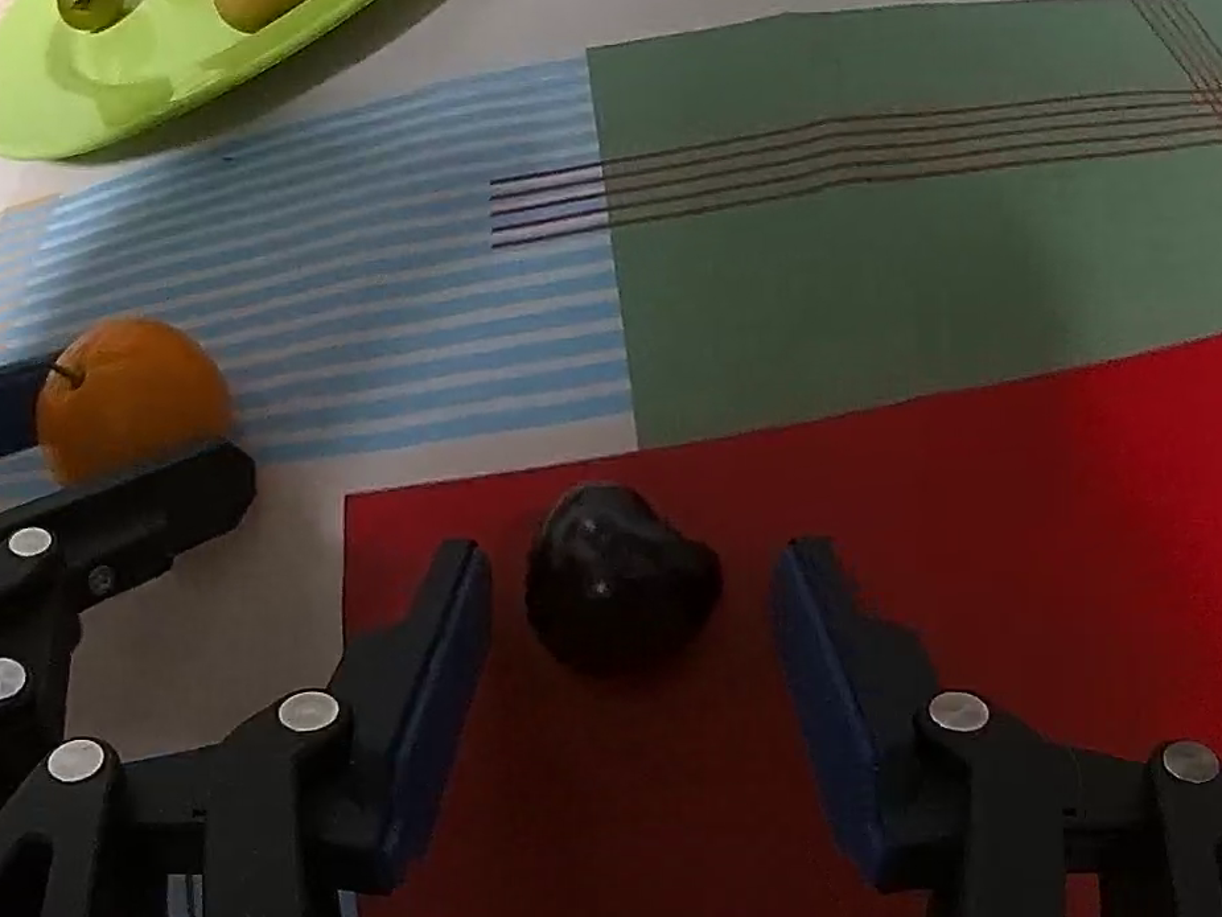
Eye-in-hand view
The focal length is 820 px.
the dark purple fruit seen at (621, 574) breadth (inches) = 1
point-to-point distance the dark purple fruit seen at (621, 574)–the colourful cloth seen at (885, 171) (inches) = 4
